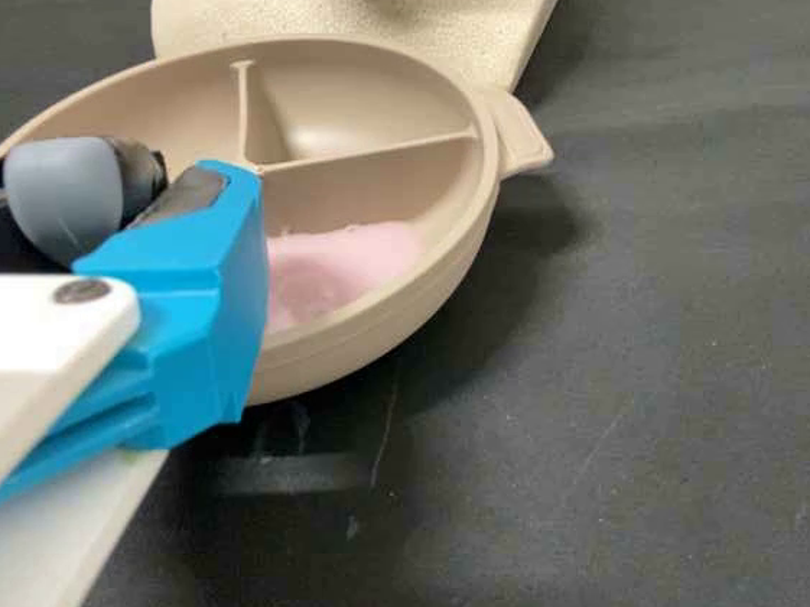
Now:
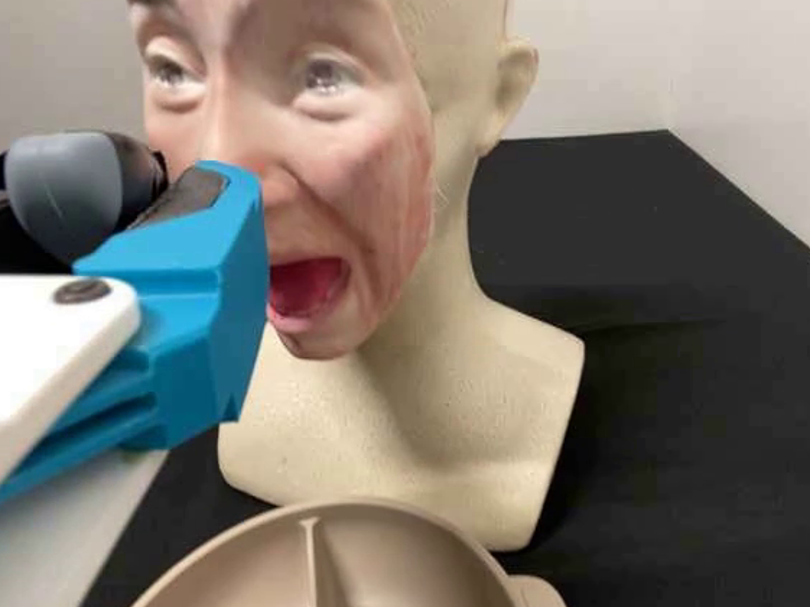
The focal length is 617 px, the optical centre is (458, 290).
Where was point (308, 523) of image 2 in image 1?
[241, 65]
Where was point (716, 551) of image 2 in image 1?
[711, 115]
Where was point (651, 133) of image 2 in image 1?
out of view
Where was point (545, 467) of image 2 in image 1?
[524, 19]
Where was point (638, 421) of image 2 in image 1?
[639, 22]
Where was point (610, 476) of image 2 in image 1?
[599, 65]
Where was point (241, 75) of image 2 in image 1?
out of view
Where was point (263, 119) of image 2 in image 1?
out of view
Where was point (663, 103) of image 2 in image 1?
out of view
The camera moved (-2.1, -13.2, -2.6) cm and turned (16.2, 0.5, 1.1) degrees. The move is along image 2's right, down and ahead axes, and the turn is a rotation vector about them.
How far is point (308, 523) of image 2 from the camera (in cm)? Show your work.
In image 1: (241, 65)
Lens distortion: small
With the camera's turn undone = (241, 65) rotated by (-16.2, -0.5, -1.1) degrees = (245, 252)
Shift in y = 252 - 523 = -271 px
Pixels from centre = 252 - 290 = -38 px
Depth = (focal length * move down - pixels from centre * move ahead) / shift = (617 * (-13.2) - (-38) * (-2.6)) / (-271) = (-8144.4 - 98.8) / (-271) = -8243.2 / (-271) = 30.4 cm
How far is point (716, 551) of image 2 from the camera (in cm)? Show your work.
In image 1: (711, 115)
Lens distortion: small
With the camera's turn undone = (711, 115) rotated by (-16.2, -0.5, -1.1) degrees = (693, 290)
Shift in y = 290 - 551 = -261 px
Pixels from centre = 290 - 290 = 0 px
Depth = (focal length * move down - pixels from centre * move ahead) / shift = (617 * (-13.2) - 0 * (-2.6)) / (-261) = (-8144.4 - 0) / (-261) = -8144.4 / (-261) = 31.2 cm
